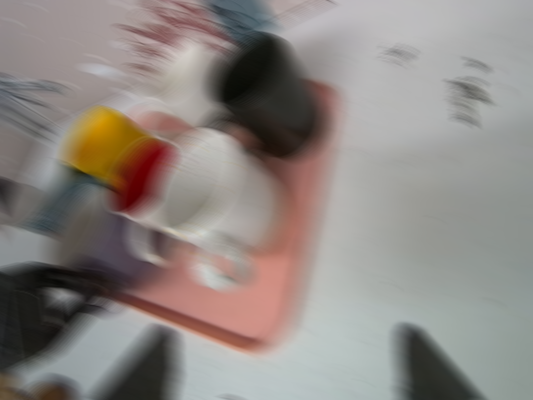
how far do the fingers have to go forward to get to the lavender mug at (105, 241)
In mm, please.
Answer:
194
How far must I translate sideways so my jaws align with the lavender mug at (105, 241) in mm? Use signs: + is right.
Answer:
-178
